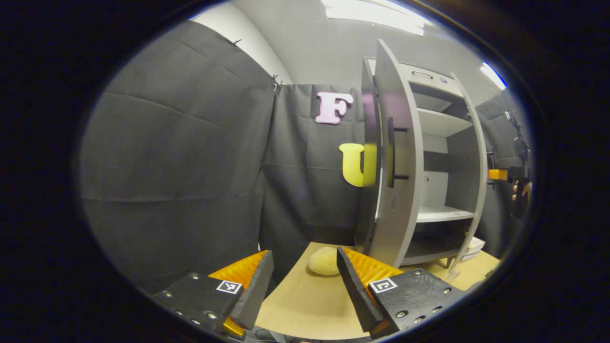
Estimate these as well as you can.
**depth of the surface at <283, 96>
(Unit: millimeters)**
1122 millimeters

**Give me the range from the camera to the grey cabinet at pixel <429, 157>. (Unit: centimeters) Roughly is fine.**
62 centimeters

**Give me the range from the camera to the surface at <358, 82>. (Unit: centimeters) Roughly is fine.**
243 centimeters

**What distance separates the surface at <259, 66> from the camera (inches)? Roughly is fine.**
35 inches

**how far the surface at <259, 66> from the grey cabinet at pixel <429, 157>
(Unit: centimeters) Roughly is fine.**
138 centimeters

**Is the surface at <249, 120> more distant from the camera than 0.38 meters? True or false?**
True

